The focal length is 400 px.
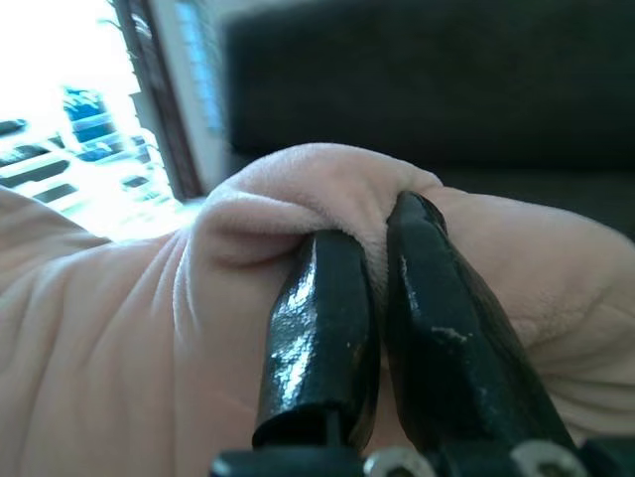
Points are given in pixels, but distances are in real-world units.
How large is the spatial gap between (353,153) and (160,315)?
6.7 centimetres

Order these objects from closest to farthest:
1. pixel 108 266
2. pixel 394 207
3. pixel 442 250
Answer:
pixel 442 250 → pixel 394 207 → pixel 108 266

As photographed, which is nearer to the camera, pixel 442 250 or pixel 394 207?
pixel 442 250

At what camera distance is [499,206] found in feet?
0.308

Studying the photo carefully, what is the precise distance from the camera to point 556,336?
0.079 meters

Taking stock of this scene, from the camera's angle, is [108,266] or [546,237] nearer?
[546,237]

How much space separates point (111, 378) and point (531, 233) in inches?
4.23

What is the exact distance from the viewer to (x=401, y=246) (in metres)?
0.068

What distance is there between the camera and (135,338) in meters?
0.106

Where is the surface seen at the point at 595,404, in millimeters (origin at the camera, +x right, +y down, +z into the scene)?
(61, 38, 86)

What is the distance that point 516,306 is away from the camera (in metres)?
0.078

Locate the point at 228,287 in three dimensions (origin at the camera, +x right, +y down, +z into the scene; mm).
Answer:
(-19, 12, 84)

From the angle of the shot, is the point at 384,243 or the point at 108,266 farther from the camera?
the point at 108,266

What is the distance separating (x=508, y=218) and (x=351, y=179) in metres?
0.038

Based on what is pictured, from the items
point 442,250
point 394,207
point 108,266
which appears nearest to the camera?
point 442,250

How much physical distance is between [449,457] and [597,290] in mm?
47

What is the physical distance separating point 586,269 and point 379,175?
46 mm

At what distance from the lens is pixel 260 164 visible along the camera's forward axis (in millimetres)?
89

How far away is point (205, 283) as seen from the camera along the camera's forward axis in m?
0.086

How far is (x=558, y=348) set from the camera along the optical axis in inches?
3.17

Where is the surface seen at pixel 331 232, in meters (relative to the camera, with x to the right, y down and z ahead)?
(0.003, 0.000, 0.075)

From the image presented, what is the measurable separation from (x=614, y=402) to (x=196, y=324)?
9.2cm

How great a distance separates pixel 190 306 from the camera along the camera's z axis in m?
0.089
